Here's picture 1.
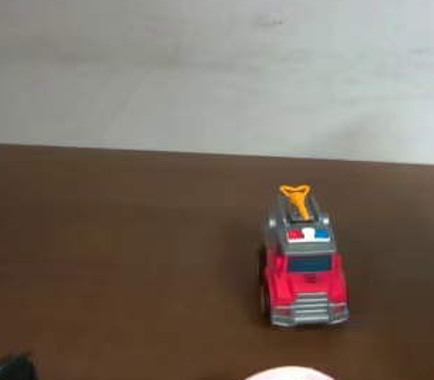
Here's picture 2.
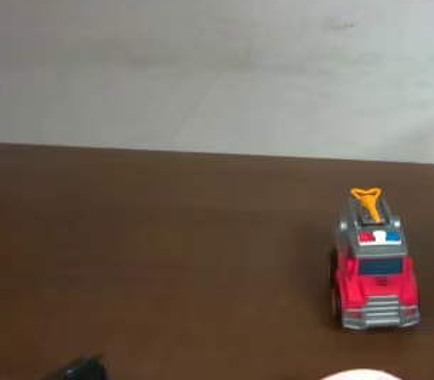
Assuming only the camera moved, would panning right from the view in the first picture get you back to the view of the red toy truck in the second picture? No
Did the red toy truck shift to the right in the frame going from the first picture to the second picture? Yes
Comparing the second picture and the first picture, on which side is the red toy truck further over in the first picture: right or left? Left
